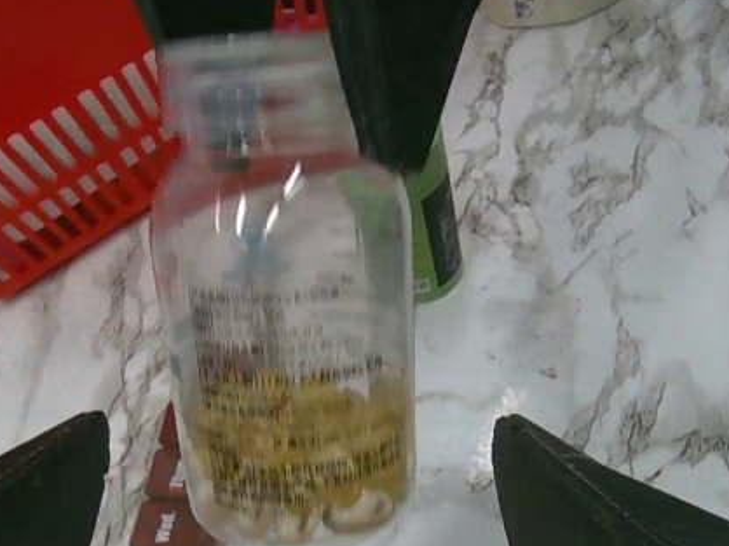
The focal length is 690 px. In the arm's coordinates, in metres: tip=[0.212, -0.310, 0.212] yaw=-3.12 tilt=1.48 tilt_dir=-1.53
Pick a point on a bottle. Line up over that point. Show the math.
Bottle: pixel (281, 274)
Going straight down, the gripper lands at: (298, 434)
Error right in the picture ≈ 0.011 m, after correcting for the viewing angle (in raw pixels, the point is left of the landing spot)
Error up in the picture ≈ 0.006 m
Picture right, in the arm's axes = (cos(yaw), sin(yaw)) = (cos(-3.12), sin(-3.12)) = (-1.000, -0.022)
Picture up, in the arm's axes = (-sin(yaw), cos(yaw)) = (0.022, -1.000)
Move = error right · picture right + error up · picture up = 0.011 · (-1.000, -0.022) + 0.006 · (0.022, -1.000) = (-0.011, -0.006) m
Target = tip + move = (0.212, -0.310) + (-0.011, -0.006) = (0.201, -0.316) m
Distance to move = √((-0.011)² + (-0.006)²) = 0.013 m
Already lined up (within 0.02 m)? 0.013 < 0.02, so yes
